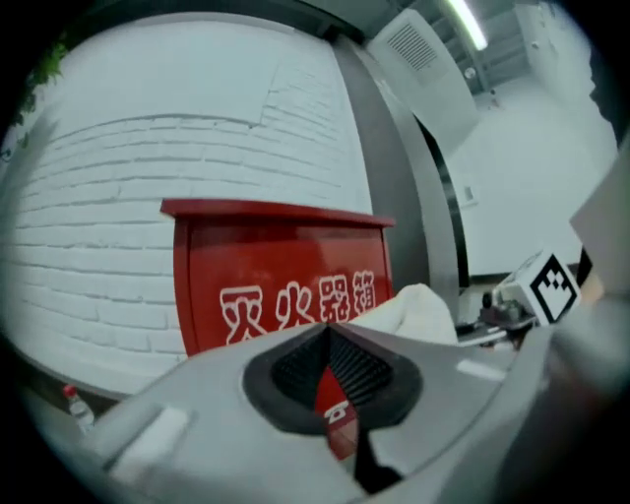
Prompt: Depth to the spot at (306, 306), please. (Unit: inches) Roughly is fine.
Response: 7 inches from the camera.

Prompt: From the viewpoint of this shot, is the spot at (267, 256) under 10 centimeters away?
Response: No

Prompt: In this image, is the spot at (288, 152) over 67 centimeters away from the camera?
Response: No

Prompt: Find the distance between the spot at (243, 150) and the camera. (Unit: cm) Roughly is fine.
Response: 39 centimeters.

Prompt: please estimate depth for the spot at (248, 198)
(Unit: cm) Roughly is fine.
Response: Looks like 39 centimeters.

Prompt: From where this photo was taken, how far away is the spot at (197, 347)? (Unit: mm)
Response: The depth is 112 millimeters.

